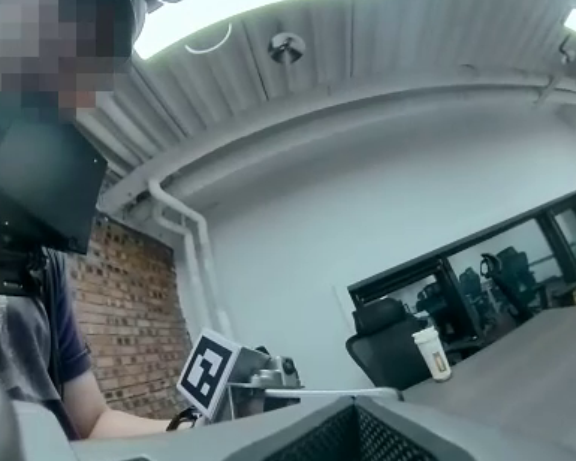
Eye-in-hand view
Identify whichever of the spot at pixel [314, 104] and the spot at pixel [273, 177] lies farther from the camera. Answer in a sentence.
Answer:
For the spot at pixel [314, 104] versus the spot at pixel [273, 177], the deeper object is the spot at pixel [273, 177].
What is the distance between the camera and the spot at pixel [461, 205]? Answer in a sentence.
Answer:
From the viewpoint of this photo, the spot at pixel [461, 205] is 1.58m away.
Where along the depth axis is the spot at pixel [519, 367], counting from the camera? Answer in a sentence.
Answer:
The range from the camera to the spot at pixel [519, 367] is 0.31m.
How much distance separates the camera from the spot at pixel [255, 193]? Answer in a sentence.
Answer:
The distance from the camera to the spot at pixel [255, 193] is 2.13m.
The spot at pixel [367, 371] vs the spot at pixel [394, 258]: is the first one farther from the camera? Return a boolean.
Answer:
false
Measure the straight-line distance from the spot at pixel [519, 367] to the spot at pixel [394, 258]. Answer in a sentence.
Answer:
A string stretched from the spot at pixel [519, 367] to the spot at pixel [394, 258] would measure 1.27m.
